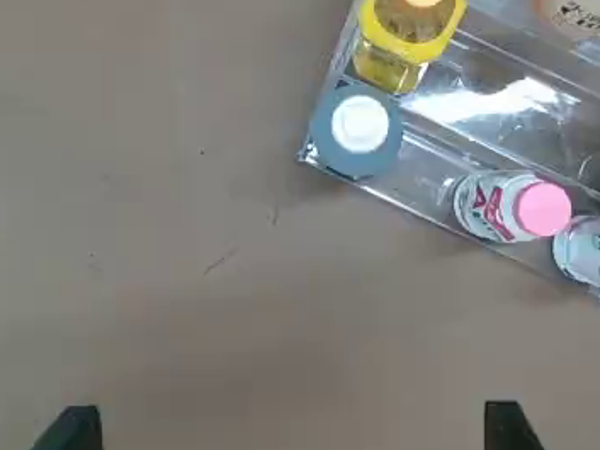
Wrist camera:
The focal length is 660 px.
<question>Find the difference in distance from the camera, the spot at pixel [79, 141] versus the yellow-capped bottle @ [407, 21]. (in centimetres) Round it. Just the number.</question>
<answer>30</answer>
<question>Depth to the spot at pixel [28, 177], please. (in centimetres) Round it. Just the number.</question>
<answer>69</answer>
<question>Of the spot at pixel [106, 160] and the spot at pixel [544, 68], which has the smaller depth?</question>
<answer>spot at pixel [544, 68]</answer>
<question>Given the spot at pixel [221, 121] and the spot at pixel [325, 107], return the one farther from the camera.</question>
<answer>spot at pixel [221, 121]</answer>
